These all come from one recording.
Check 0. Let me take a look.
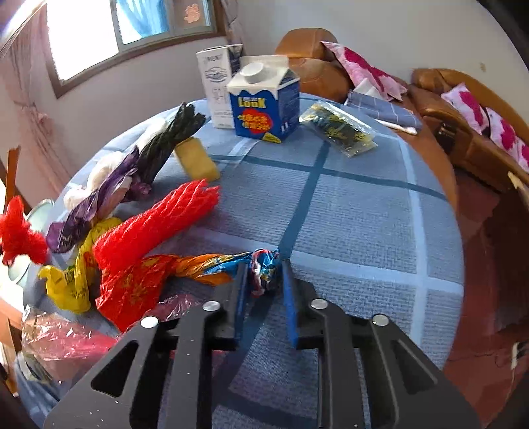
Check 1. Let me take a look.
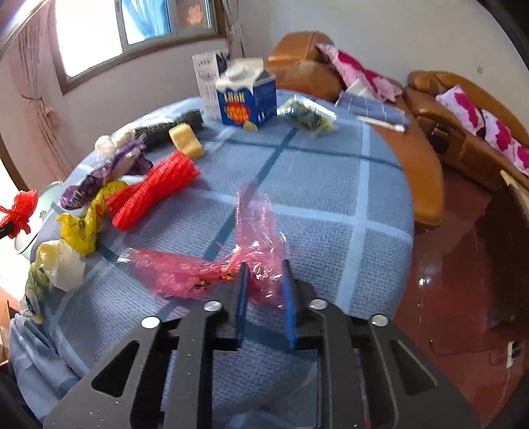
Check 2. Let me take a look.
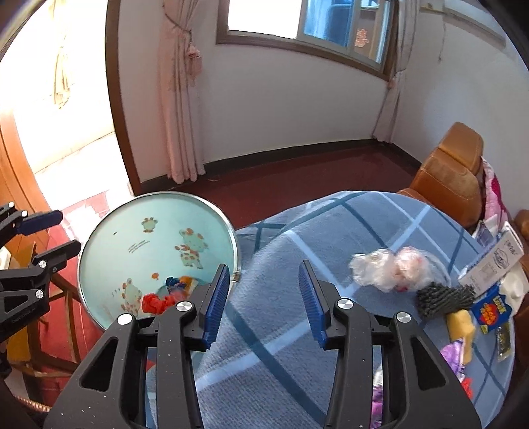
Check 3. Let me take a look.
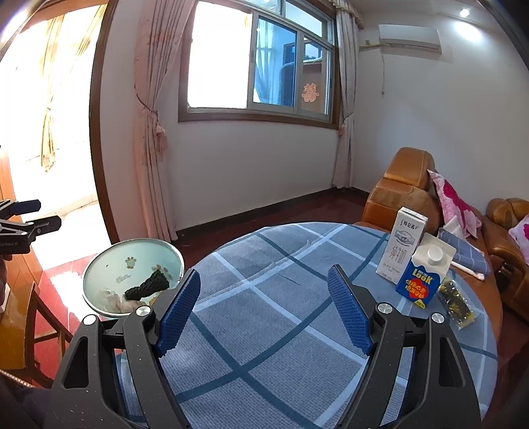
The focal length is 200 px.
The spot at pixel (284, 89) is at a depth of 64.5 inches.
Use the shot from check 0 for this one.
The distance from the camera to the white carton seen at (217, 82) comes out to 9.5 inches.
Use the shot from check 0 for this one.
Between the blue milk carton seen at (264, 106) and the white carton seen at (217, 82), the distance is 3.5 inches.
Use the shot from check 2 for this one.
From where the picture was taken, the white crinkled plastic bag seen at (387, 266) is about 7.1 inches away.
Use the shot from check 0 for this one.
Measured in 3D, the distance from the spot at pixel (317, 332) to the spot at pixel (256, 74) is 9.6 inches.
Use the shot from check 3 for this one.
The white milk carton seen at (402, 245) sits 11.4 inches from the camera.
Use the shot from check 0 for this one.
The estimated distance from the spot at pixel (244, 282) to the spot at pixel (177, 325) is 1.6 inches.
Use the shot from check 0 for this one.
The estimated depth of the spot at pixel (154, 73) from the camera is 45.7 inches.
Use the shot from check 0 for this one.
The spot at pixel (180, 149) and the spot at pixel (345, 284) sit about 8.4 inches from each other.
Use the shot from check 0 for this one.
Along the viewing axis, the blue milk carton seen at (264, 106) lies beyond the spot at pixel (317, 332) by 6.2 inches.
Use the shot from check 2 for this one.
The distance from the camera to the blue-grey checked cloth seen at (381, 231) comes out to 10.3 inches.
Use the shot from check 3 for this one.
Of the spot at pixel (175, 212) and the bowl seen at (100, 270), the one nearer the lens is the bowl seen at (100, 270).
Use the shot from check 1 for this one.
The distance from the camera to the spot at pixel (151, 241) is 6.7 inches.
